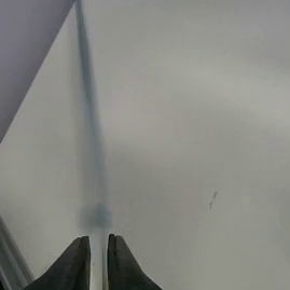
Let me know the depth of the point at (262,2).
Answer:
14.4 in.
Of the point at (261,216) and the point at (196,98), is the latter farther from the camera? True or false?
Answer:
True.
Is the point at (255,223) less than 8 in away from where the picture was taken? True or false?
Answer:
False.
